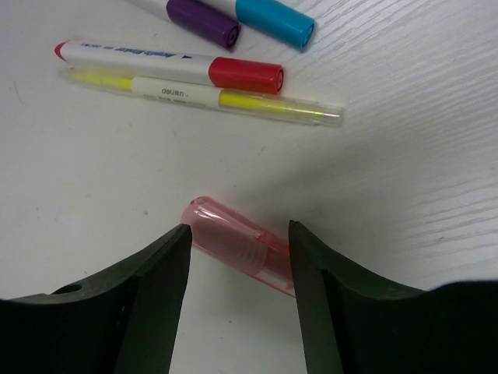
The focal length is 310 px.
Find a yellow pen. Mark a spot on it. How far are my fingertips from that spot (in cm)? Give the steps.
Where the fingertips would meet: at (239, 229), depth ≈ 14.9 cm
Yellow pen: at (194, 95), depth ≈ 14.1 cm
Forward = object depth - fingertip depth = 14.1 - 14.9 = -0.8 cm
Right of the fingertips ≈ -2.0 cm
Down from the fingertips ≈ -6.2 cm
Total distance = √(forward² + right² + down²) = √((-0.8)² + (-2.0)² + (-6.2)²) = 6.6 cm
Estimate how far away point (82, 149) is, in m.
0.189
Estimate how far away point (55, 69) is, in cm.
17.6
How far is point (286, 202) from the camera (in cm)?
15.1
